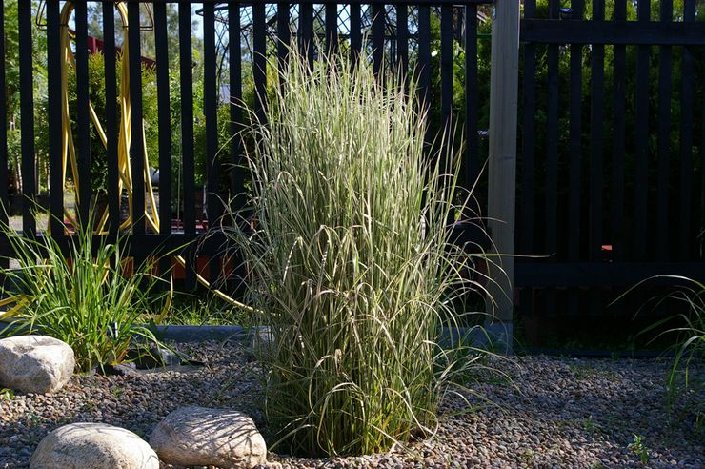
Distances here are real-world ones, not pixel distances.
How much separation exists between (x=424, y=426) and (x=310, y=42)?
2.28 m

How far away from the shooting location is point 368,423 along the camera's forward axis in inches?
102

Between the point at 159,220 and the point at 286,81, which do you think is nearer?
the point at 286,81

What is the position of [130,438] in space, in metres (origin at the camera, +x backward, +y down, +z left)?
(-2.36, 0.57, 0.62)

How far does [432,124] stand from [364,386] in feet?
10.00

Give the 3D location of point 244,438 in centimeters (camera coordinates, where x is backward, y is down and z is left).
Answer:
(-246, 60, 32)

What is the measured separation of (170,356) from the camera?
3.72 meters

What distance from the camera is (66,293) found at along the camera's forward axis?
11.2 feet

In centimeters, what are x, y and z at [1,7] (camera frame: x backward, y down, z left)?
(-424, -115, 177)

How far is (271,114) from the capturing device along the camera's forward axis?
3006 mm

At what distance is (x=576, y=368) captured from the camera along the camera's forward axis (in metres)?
3.74

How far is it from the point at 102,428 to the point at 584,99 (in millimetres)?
3838

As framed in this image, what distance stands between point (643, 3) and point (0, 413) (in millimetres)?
3489

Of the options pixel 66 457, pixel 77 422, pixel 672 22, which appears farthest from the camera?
pixel 672 22

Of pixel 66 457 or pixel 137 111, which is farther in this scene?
pixel 137 111

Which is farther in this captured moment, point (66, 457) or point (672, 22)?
point (672, 22)

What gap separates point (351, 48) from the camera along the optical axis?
426cm

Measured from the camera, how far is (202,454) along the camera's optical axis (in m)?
2.42

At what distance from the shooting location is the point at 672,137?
4.94m

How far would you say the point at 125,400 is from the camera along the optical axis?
3.09m

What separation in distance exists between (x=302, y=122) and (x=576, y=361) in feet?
6.59

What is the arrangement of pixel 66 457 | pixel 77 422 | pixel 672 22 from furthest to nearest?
1. pixel 672 22
2. pixel 77 422
3. pixel 66 457

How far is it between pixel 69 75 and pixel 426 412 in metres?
5.97
